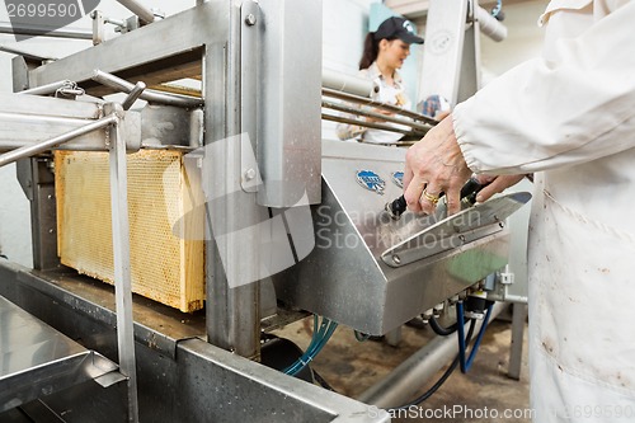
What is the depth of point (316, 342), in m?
0.870
